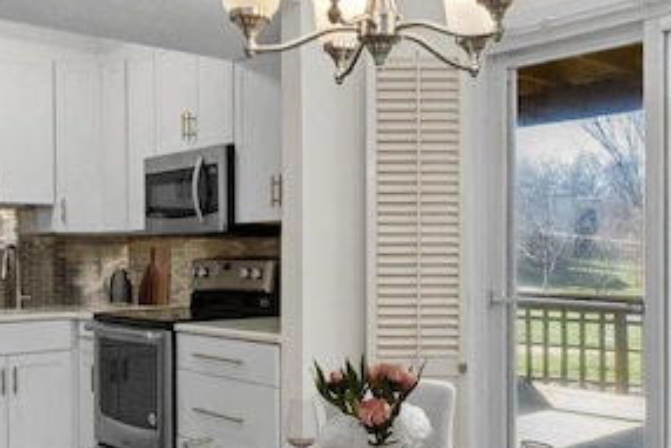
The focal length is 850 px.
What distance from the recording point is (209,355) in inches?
152

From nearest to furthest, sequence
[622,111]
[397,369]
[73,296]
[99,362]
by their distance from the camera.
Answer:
[397,369], [622,111], [99,362], [73,296]

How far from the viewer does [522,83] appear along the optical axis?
11.6ft

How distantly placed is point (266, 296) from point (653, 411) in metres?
2.10

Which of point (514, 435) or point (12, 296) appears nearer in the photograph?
point (514, 435)

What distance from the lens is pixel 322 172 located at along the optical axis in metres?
3.39

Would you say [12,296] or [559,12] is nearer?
[559,12]

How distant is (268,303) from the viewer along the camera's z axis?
14.6 feet

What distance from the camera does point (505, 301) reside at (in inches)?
139

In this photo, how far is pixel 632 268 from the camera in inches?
123

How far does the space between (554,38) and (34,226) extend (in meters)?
3.52

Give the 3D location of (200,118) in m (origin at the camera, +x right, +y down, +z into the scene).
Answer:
(-0.73, -0.57, 4.61)

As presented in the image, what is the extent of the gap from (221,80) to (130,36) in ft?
2.61

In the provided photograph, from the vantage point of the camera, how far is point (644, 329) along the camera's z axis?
9.93 ft

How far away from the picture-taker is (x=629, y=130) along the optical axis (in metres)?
3.17

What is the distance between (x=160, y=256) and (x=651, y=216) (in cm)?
326

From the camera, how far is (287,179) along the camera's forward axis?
3.41 meters

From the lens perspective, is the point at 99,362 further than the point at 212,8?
Yes

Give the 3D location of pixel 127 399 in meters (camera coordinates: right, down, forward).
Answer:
(-1.07, 0.91, 4.35)

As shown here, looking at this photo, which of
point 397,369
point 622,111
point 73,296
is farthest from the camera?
point 73,296

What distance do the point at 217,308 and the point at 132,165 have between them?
1.17m

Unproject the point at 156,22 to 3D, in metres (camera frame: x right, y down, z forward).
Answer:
(-0.73, -0.82, 3.49)

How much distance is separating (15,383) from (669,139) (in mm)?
3542
